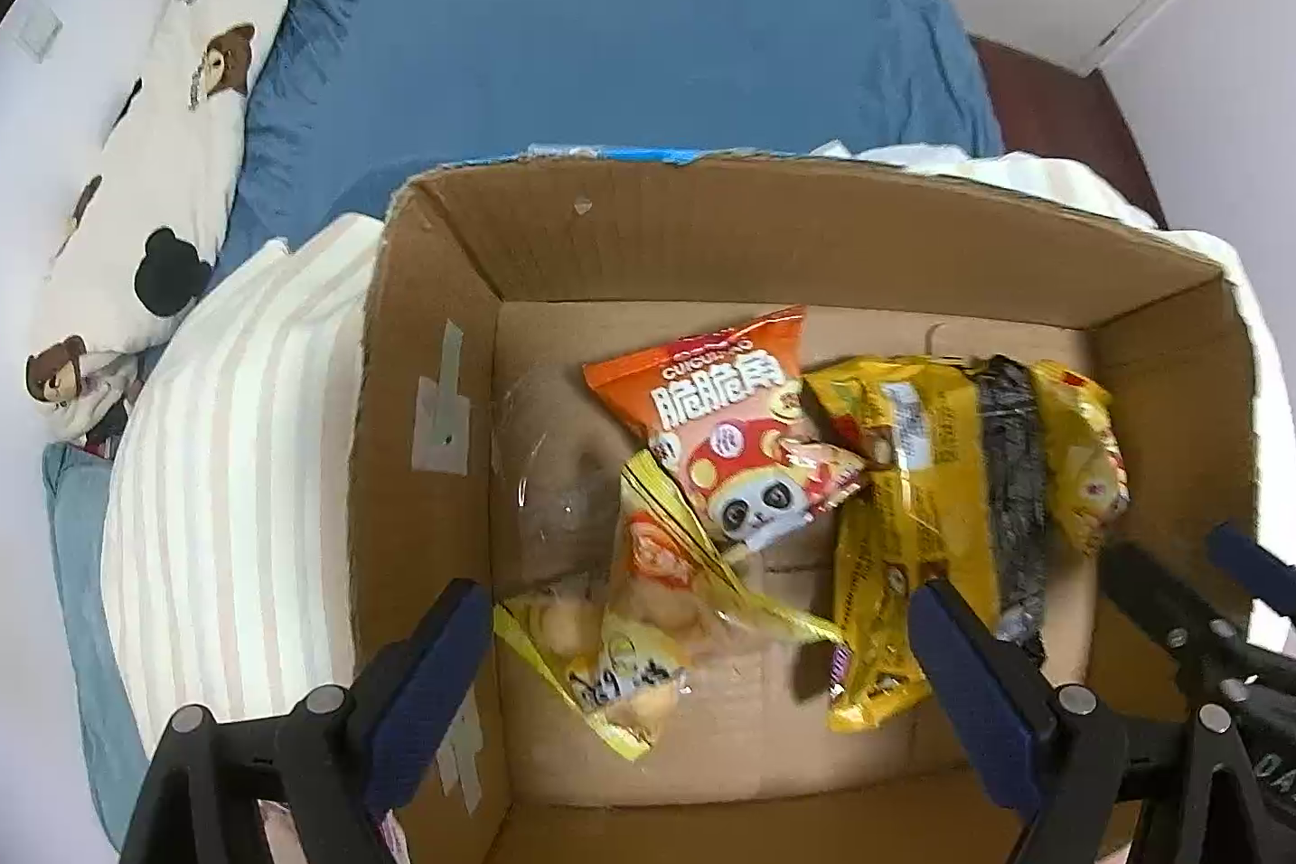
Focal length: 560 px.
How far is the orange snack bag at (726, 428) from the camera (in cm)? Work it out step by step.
Actual span ~ 8.1 cm
Endpoints: (691, 337), (770, 542)
Apparent span = sqrt((770 - 691)**2 + (542 - 337)**2) = 220 px
Depth = focal length * actual span / apparent span = 560 * 8.1 / 220 = 20.6 cm
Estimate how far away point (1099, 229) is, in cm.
14.9
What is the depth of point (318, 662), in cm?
19.6
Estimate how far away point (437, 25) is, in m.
0.636
